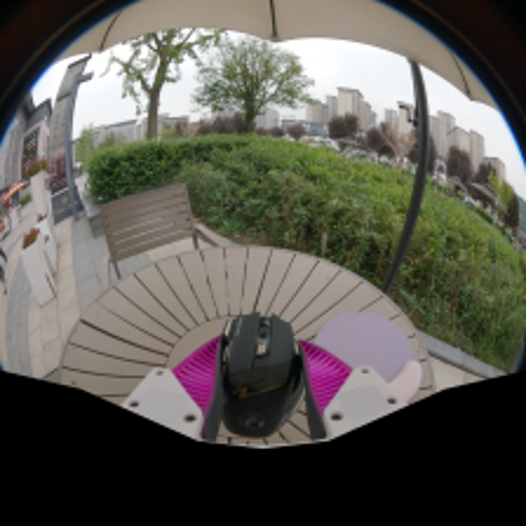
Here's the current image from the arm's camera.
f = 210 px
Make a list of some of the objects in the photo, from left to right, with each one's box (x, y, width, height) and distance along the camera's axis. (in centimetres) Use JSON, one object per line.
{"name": "brown slatted chair", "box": [101, 183, 101, 96], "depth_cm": 89.6}
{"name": "purple mouse pad", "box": [315, 312, 101, 71], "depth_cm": 36.0}

